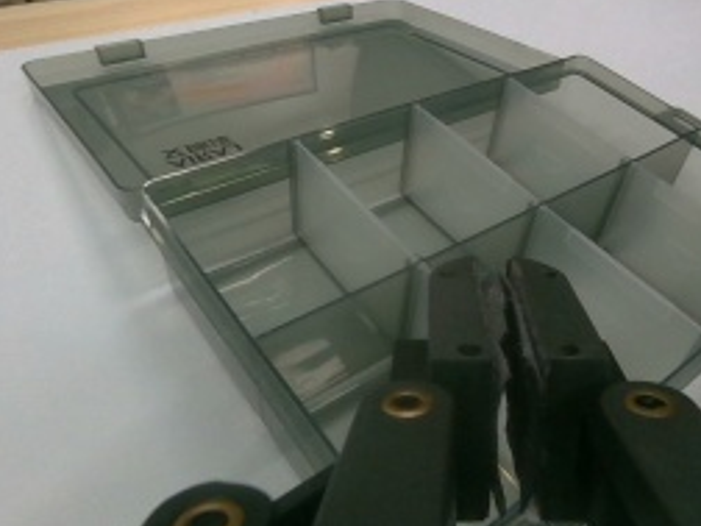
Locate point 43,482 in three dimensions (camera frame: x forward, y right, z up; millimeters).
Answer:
(159, -75, -54)

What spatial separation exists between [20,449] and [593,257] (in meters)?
0.16

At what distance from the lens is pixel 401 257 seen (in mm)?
164

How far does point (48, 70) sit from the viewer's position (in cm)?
28.2

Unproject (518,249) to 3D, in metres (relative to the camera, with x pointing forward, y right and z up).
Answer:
(0.189, 0.054, 0.004)

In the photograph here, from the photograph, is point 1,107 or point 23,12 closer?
point 1,107

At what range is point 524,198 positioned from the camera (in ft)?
0.60

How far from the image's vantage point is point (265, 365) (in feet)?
0.44

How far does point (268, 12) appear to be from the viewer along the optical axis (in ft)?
1.14

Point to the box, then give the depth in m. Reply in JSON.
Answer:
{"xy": [457, 198], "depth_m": 0.213}

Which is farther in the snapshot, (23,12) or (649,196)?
(23,12)

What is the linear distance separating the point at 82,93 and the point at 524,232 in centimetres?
20.3

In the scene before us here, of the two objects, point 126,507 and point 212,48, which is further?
point 212,48

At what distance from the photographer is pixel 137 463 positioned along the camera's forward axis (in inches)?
6.40

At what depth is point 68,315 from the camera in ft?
0.64

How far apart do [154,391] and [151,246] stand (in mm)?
59

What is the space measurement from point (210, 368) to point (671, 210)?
0.16 metres

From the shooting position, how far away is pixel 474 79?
1.006 feet
